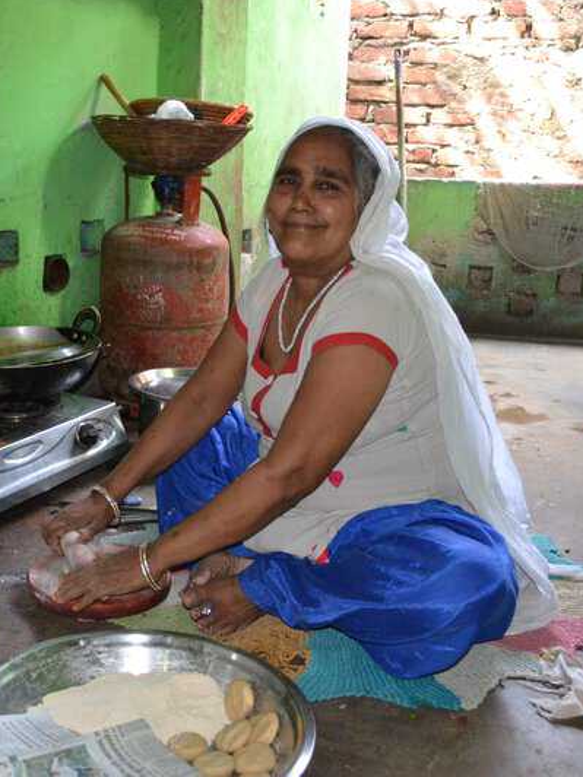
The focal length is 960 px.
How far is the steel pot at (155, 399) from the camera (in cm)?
301.7
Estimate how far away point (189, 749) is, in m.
1.437
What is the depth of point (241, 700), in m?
1.532
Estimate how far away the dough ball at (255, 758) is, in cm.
139.6
